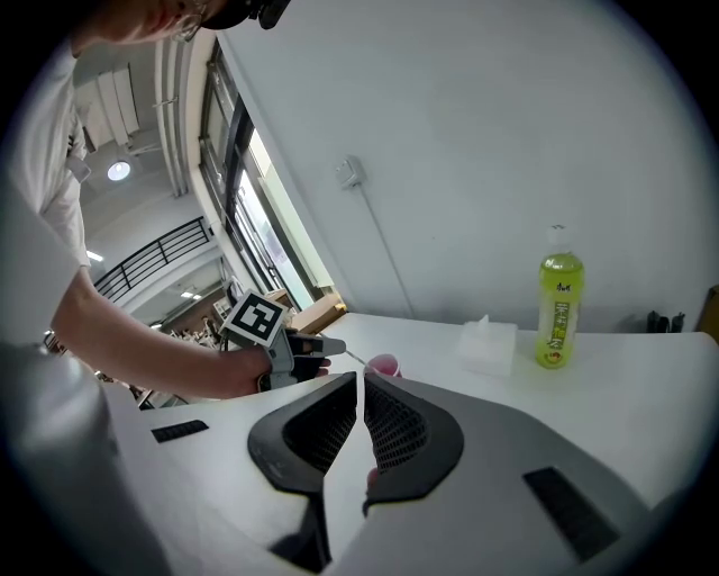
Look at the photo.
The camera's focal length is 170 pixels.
Query: How far back from the lens is pixel (290, 208) (inches)? Format: JSON
Result: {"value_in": 53.3}
Query: between pixel (470, 192) and pixel (237, 158) which is further from camera
Format: JSON
Result: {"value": "pixel (237, 158)"}
Query: the depth at pixel (382, 299) (inches)? Format: JSON
Result: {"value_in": 27.5}
Query: For this image, is pixel (444, 160) less than 7 in away from the camera? Format: JSON
Result: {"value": false}
